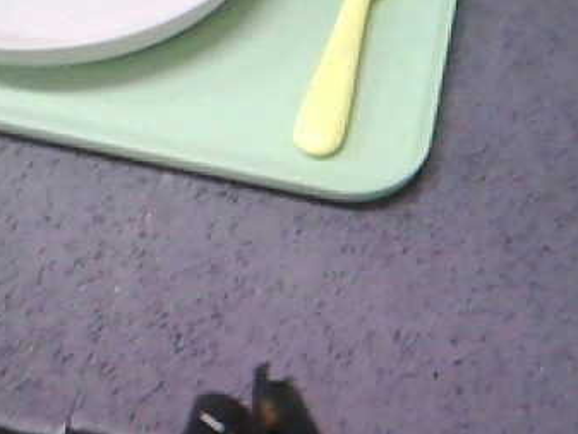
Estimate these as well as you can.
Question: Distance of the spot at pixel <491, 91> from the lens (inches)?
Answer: Approximately 15.9 in.

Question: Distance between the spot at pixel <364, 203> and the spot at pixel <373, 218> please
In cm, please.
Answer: Straight line: 0.9 cm.

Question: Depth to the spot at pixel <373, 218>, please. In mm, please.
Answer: Estimated at 358 mm.

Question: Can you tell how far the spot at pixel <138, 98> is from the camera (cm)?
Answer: The spot at pixel <138, 98> sits about 38.6 cm away.

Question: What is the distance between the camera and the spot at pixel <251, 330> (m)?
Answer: Close to 0.325 m.

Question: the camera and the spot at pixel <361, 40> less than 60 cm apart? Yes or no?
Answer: yes

